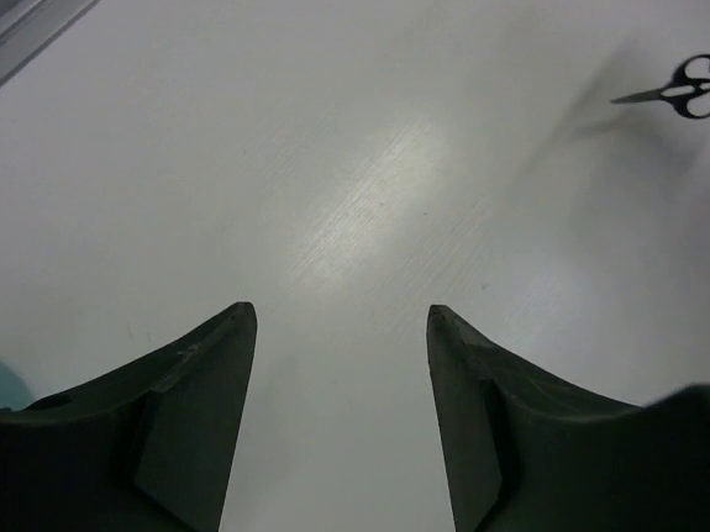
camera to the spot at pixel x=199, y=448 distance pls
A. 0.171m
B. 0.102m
B
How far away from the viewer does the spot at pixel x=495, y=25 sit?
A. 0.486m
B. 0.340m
A
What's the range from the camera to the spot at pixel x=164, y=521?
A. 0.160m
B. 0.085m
B
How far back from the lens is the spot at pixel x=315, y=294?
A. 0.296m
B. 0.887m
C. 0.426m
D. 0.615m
C
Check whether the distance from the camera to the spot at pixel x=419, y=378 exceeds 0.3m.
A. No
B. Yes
B
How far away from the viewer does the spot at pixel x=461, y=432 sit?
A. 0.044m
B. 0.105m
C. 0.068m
B
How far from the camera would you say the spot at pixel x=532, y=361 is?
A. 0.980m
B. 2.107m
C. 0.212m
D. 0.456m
D
